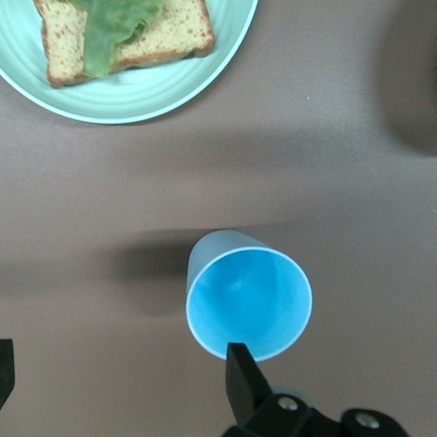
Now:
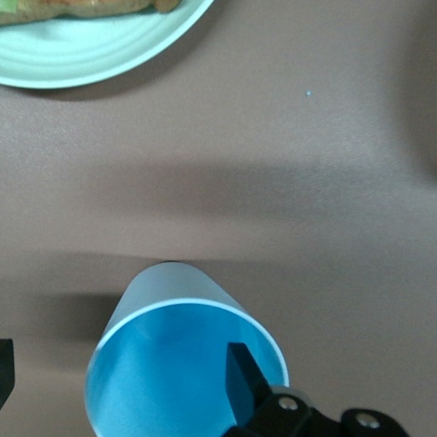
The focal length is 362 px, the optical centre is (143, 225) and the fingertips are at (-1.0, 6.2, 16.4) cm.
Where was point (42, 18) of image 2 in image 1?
[117, 71]
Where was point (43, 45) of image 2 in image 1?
[117, 89]
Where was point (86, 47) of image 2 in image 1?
[148, 87]
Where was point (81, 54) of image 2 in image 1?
[145, 92]
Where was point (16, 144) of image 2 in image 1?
[103, 160]
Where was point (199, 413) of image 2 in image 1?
[256, 327]
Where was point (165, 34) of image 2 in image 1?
[205, 73]
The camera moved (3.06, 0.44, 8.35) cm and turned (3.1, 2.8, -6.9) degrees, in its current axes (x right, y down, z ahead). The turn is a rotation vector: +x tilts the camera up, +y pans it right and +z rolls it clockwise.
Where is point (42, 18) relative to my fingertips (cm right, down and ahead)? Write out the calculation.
Match in image 1: (117, 71)
Lens distortion: small
Without the rotation = (117, 71) rotated by (-3.1, -2.8, 6.9) degrees = (117, 90)
Disparity in x = 117 − 42 = 75 px
Pixels from centre = 117 − 143 = -26 px
Depth = (focal length × move right − pixels from centre × move ahead) ÷ disparity = (362 × 3.06 − (-26) × 8.35) ÷ 75 = (1107.72 − (-217.1)) ÷ 75 = 1324.82 ÷ 75 = 17.7 cm
Right of the camera ≈ -5.0 cm
Down from the camera ≈ -10.3 cm
From the fingertips = (right, down, depth) − fingertips = (-5.0, -10.3, 17.7) − (-1.0, 6.2, 16.4) = (-4.0, -16.5, 1.3) cm
Between the fingers? no
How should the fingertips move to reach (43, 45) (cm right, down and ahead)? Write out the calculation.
Match in image 1: (117, 89)
Lens distortion: small
Without the rotation = (117, 89) rotated by (-3.1, -2.8, 6.9) degrees = (115, 107)
Disparity in x = 115 − 43 = 72 px
Pixels from centre = 115 − 143 = -28 px
Depth = (focal length × move right − pixels from centre × move ahead) ÷ disparity = (362 × 3.06 − (-28) × 8.35) ÷ 72 = (1107.72 − (-233.8)) ÷ 72 = 1341.52 ÷ 72 = 18.6 cm
Right of the camera ≈ -5.2 cm
Down from the camera ≈ -9.4 cm
From the fingertips = (right, down, depth) − fingertips = (-5.2, -9.4, 18.6) − (-1.0, 6.2, 16.4) = (-4.2, -15.6, 2.2) cm
Between the fingers? no
